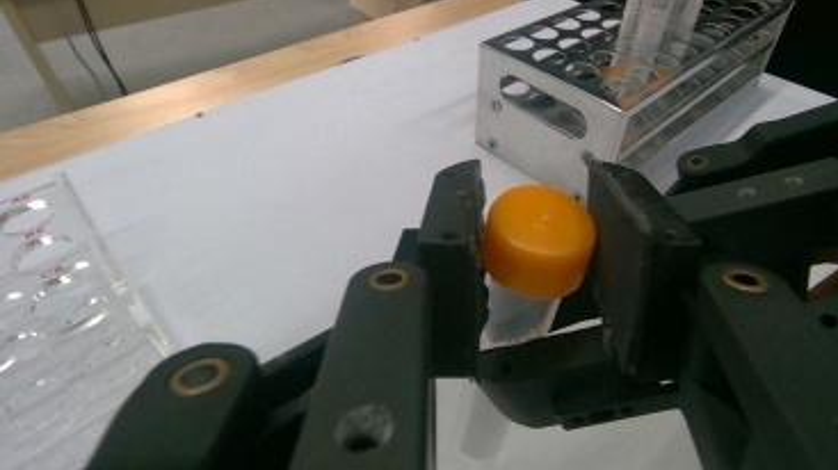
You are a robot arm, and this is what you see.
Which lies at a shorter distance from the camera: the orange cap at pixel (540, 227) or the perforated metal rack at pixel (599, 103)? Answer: orange cap
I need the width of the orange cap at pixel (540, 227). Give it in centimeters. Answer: 2.1
